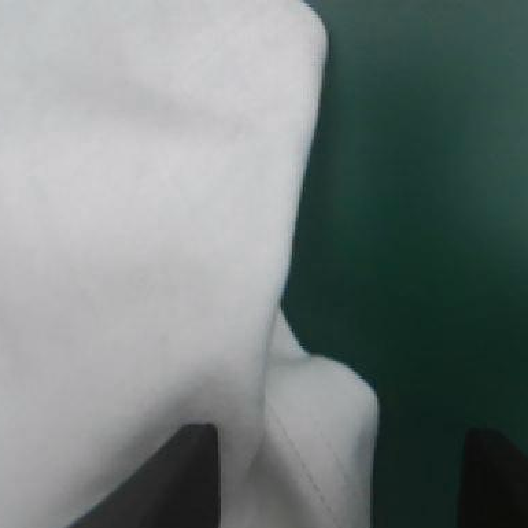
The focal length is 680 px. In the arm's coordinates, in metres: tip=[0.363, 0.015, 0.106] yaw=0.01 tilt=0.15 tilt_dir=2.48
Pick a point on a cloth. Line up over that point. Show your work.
Cloth: at (100, 154)
Going straight down, the gripper lands at: (345, 445)
Error right in the picture ≈ -0.045 m
Error up in the picture ≈ 0.055 m
Picture right, in the arm's axes = (cos(yaw), sin(yaw)) = (cos(0.01), sin(0.01)) = (1.000, 0.010)
Picture up, in the arm's axes = (-sin(yaw), cos(yaw)) = (-0.010, 1.000)
Move = error right × picture right + error up × picture up = -0.045 × (1.000, 0.010) + 0.055 × (-0.010, 1.000) = (-0.046, 0.055) m
Target = tip + move = (0.363, 0.015) + (-0.046, 0.055) = (0.317, 0.070) m
Distance to move = √((-0.046)² + 0.055²) = 0.072 m
Lined up to begin with (within 0.02 m)? 0.072 ≥ 0.02, so no
